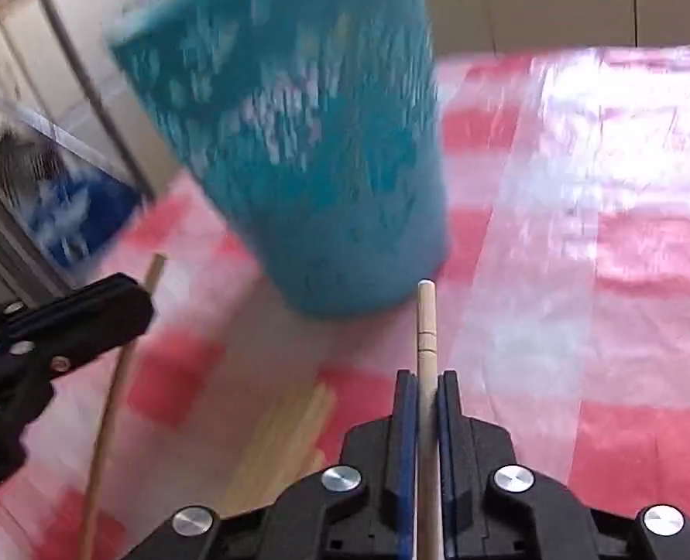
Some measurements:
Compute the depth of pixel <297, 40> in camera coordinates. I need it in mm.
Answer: around 136 millimeters
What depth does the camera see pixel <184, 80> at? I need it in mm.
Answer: around 143 millimeters
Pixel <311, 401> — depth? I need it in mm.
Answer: around 205 millimeters
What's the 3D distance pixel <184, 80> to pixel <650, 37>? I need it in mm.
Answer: around 1117 millimeters
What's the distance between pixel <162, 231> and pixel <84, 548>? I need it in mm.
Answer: around 240 millimeters
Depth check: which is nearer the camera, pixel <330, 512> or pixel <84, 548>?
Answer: pixel <330, 512>
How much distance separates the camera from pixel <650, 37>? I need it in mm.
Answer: around 824 millimeters
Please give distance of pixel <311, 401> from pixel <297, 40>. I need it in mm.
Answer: around 144 millimeters
